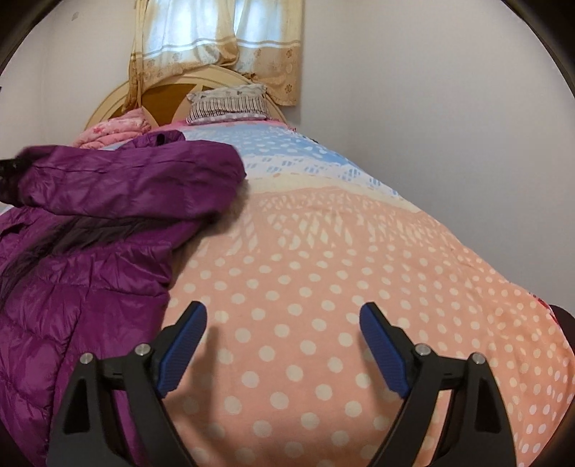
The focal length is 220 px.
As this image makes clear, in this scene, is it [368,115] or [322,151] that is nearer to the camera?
[322,151]

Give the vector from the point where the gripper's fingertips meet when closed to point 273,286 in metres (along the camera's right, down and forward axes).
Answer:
(-0.006, -0.006, 0.036)

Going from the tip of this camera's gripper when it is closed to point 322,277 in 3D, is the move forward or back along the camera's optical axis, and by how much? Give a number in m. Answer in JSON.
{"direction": "forward", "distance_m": 0.047}

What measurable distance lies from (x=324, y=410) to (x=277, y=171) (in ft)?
1.251

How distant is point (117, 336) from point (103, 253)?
10.1cm

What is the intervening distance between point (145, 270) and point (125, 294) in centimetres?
2.6

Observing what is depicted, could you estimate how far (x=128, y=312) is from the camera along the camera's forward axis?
4.73 inches

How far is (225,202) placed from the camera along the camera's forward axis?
234 mm

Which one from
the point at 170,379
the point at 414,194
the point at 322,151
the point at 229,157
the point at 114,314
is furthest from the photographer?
the point at 414,194

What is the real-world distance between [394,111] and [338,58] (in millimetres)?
821

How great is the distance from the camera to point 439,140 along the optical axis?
2.704 feet

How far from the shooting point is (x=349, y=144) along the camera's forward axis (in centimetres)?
178.0

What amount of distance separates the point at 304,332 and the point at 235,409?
0.212 ft

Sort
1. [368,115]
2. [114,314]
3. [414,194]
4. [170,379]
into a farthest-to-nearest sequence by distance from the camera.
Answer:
[368,115] > [414,194] > [114,314] > [170,379]

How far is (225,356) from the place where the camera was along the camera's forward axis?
4.56 inches

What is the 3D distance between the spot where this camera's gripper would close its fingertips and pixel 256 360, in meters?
0.036

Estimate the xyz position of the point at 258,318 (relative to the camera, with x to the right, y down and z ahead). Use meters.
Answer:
(-0.014, 0.048, 0.140)

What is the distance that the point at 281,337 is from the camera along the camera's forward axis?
0.424ft

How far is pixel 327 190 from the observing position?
33.2cm

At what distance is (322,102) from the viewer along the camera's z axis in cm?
160.1

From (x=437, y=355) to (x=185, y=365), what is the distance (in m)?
0.102

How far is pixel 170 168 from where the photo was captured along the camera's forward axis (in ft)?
0.638

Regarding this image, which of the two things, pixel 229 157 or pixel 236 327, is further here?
pixel 229 157

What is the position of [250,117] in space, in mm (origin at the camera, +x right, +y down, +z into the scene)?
(-199, -851, 1298)

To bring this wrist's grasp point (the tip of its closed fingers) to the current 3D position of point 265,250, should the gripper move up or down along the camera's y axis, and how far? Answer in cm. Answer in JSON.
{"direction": "up", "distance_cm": 3.2}

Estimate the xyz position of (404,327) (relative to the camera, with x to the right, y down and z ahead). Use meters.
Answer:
(0.089, 0.059, 0.133)

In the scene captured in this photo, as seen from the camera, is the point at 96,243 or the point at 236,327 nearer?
the point at 236,327
